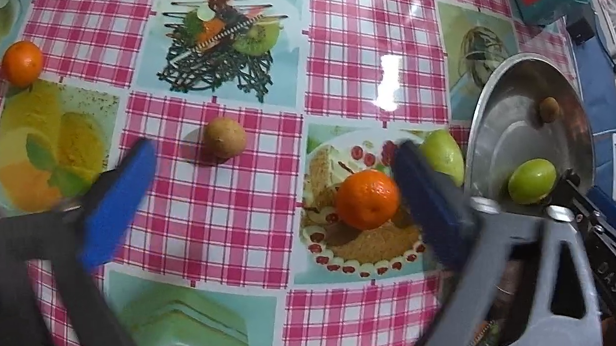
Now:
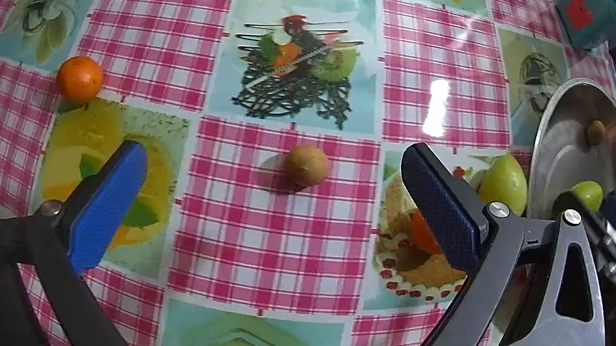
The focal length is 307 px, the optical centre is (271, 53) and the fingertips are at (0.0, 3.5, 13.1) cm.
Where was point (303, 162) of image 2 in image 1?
[218, 134]
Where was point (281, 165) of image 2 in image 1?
[202, 138]
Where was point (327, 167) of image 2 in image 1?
[243, 139]
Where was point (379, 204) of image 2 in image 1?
[302, 177]
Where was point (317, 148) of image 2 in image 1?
[236, 121]
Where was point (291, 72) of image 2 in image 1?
[214, 46]
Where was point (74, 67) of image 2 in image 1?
[17, 51]
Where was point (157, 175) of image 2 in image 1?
[92, 150]
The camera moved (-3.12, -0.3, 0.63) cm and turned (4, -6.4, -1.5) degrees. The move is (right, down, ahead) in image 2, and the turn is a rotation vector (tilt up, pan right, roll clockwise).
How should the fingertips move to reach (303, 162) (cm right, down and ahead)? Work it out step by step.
Same point in image 1: (218, 134)
Lens distortion: too large to triangulate
Depth ≈ 16.8 cm
Right of the camera ≈ 1.8 cm
Down from the camera ≈ 6.3 cm
Offset = (right, down, depth) − fingertips = (1.8, 6.3, 16.8) − (0.0, 3.5, 13.1) = (1.8, 2.8, 3.7) cm
Between the fingers? no
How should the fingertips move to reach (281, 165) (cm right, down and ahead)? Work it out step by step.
Same point in image 1: (202, 138)
Lens distortion: too large to triangulate
Depth ≈ 18.7 cm
Right of the camera ≈ 0.6 cm
Down from the camera ≈ 7.2 cm
Offset = (right, down, depth) − fingertips = (0.6, 7.2, 18.7) − (0.0, 3.5, 13.1) = (0.6, 3.7, 5.6) cm
Between the fingers? no
